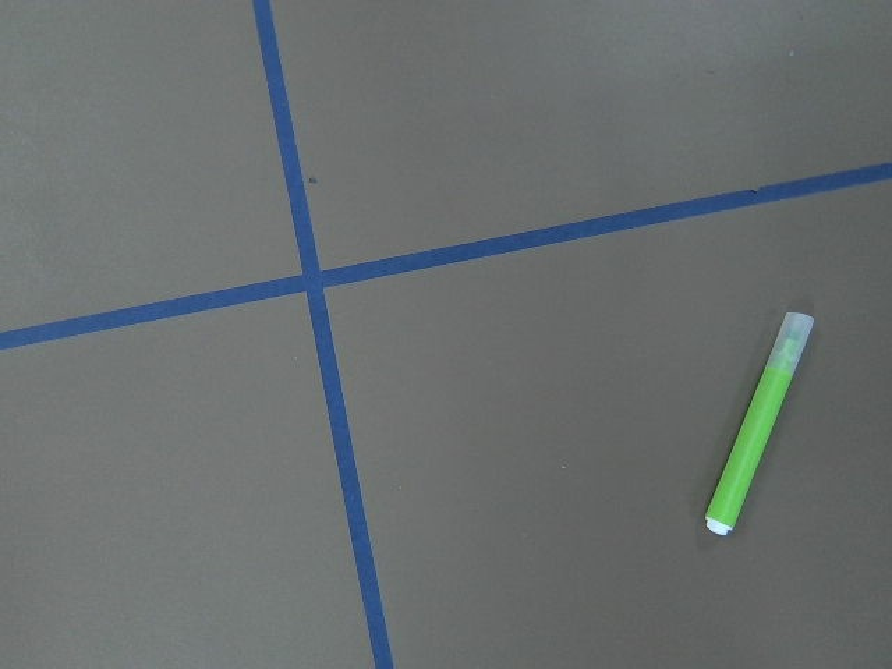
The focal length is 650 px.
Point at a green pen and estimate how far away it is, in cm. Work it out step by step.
Location: (729, 495)
Endpoints: (715, 533), (803, 314)
Size in the image = √((803 − 715)² + (533 − 314)²) = 236 px
Real size ≈ 13.5 cm
Depth = focal length × real size / size in the image = 650 × 13.5 / 236 = 37.2 cm
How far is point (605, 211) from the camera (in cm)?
38.7
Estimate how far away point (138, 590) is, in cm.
36.5
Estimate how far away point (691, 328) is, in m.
0.38
